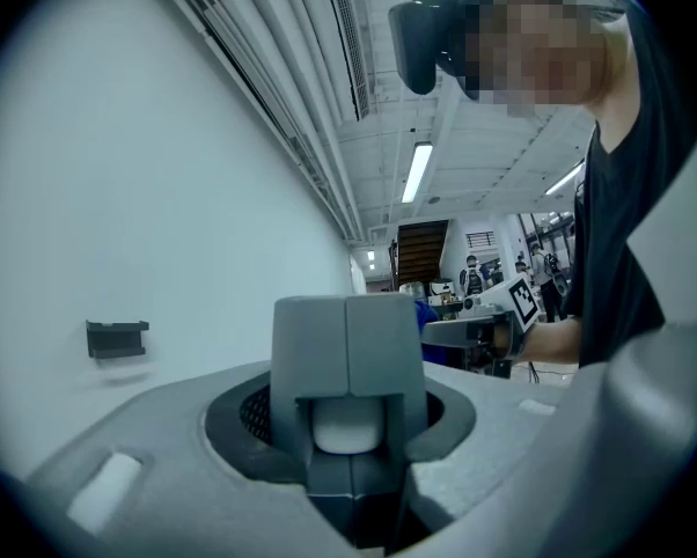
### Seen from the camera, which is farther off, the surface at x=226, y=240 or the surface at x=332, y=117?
the surface at x=332, y=117

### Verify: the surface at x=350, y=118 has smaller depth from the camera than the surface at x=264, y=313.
no

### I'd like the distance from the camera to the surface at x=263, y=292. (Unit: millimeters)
about 1028 millimetres

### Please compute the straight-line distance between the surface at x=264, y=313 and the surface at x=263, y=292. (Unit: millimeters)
about 131 millimetres

